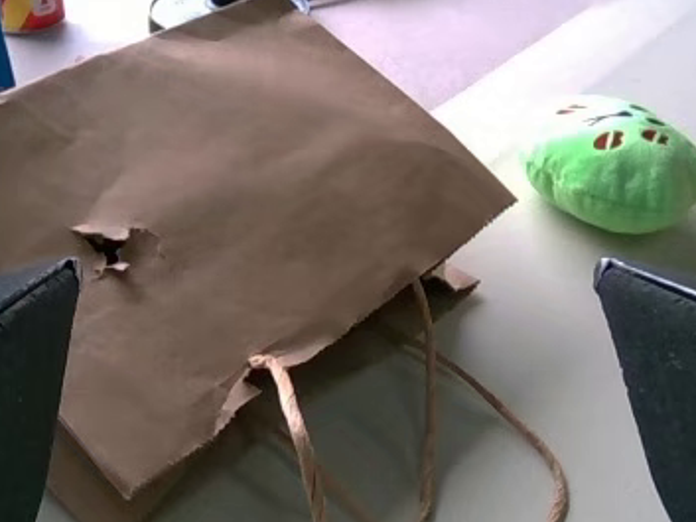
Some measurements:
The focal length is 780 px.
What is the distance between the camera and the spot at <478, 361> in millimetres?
326
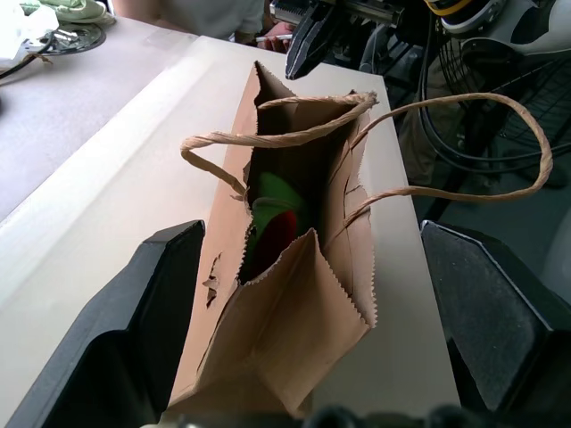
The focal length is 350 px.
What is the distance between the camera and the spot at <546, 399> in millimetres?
62
